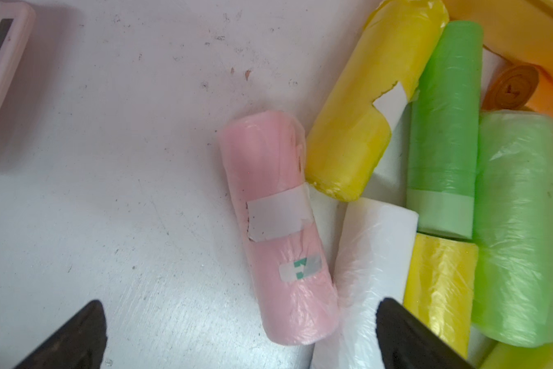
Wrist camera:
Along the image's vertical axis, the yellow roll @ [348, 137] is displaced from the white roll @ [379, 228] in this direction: up.
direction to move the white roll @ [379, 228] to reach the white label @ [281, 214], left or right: left
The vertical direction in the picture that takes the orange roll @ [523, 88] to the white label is down.
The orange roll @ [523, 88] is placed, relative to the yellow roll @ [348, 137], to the right in this shot.
